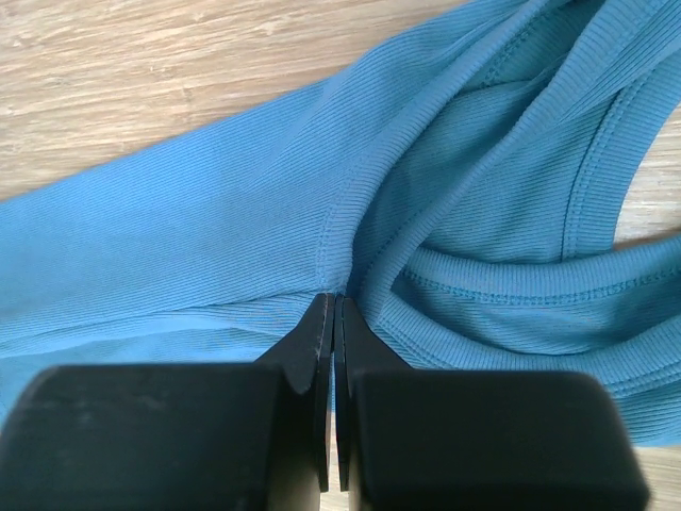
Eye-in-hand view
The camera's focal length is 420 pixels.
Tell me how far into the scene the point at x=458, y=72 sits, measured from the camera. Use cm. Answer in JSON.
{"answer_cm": 15.3}

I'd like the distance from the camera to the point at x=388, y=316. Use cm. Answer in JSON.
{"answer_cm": 17.6}

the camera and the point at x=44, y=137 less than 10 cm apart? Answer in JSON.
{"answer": false}

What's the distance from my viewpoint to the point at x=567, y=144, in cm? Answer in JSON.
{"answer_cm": 15.5}

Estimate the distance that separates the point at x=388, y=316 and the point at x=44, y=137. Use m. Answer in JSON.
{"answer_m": 0.232}

